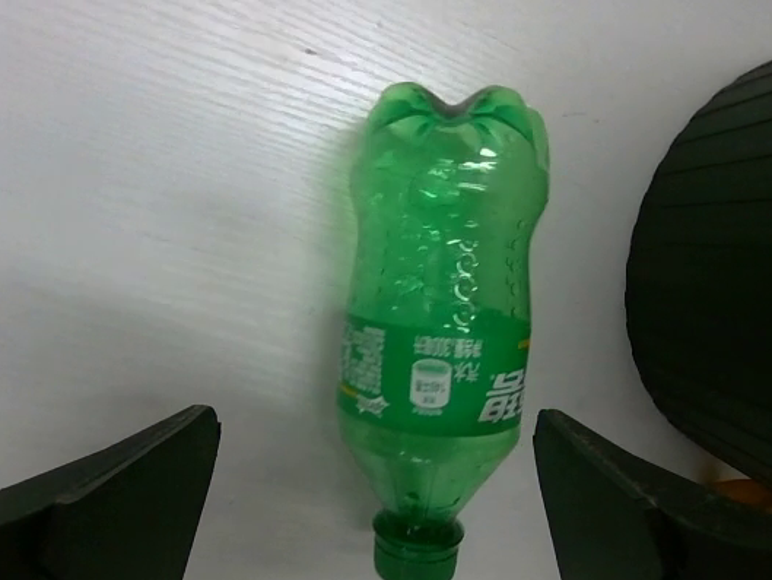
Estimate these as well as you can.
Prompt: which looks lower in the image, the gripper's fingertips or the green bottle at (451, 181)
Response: In the image, the gripper's fingertips appear lower than the green bottle at (451, 181).

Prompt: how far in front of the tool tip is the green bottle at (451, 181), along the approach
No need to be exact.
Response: Approximately 0.05 m.

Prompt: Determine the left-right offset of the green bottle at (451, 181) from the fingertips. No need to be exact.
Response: Around 0.02 m right.

